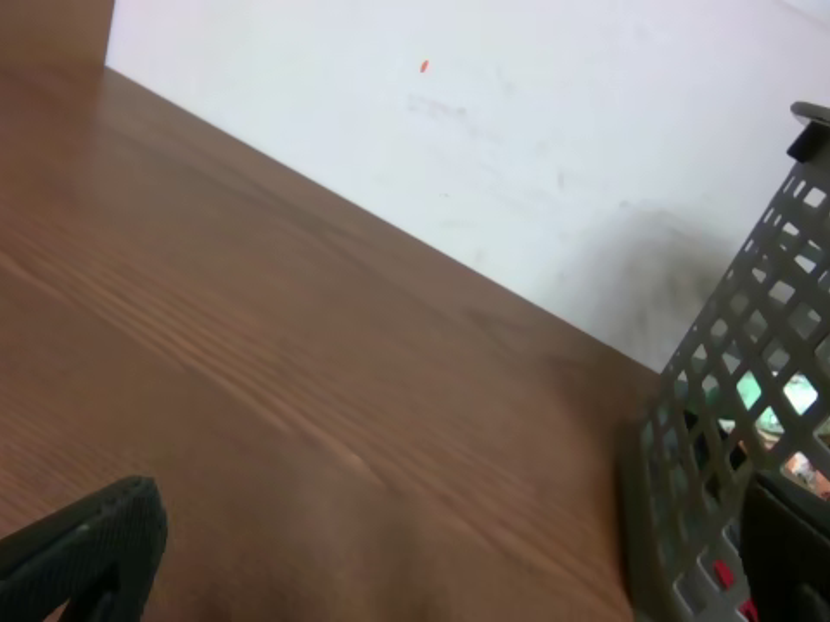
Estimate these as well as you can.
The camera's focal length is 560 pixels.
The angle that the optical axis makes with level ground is 29°.
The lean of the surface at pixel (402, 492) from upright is 90°.
